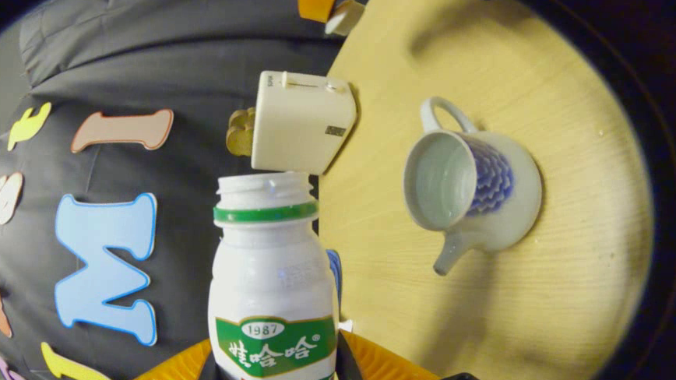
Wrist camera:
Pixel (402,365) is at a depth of 8.8cm.
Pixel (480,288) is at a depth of 15.9cm.
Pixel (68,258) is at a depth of 29.6cm.
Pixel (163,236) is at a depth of 41.5cm.
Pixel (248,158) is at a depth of 54.2cm.
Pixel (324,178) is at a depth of 58.2cm.
